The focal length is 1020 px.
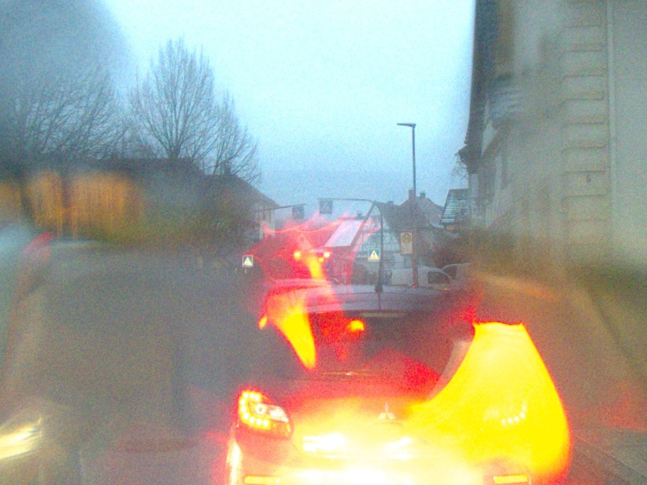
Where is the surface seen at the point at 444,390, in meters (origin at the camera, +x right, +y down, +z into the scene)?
(0.58, 0.68, 4.86)

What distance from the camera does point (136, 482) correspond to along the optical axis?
7.87 m

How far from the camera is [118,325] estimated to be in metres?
27.0

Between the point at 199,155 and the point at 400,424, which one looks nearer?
the point at 400,424

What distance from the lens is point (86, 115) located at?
33096mm

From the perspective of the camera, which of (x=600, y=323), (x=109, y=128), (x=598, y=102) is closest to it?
(x=600, y=323)

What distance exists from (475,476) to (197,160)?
44139 mm

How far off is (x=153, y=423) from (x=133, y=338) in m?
15.0

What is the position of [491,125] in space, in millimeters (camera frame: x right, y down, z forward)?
(4946, -3293, 30012)

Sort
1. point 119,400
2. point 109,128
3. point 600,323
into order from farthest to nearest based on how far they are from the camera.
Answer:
point 109,128, point 600,323, point 119,400

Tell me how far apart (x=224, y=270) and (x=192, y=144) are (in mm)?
27641

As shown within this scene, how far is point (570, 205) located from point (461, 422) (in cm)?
1252

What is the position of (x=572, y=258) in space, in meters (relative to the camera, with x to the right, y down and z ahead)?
(4.10, 0.25, 16.67)

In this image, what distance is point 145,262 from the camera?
3025 inches

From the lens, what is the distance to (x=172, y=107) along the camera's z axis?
47.0 m

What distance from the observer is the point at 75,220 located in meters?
27.9

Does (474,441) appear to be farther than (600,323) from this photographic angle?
No

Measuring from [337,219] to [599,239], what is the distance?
46832 millimetres

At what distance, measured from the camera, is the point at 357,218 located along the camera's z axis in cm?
6327

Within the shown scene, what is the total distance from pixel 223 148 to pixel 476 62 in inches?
726

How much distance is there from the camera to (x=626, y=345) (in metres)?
14.5

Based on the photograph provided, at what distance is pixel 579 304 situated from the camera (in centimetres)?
1650

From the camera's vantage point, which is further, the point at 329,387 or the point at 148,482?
the point at 148,482
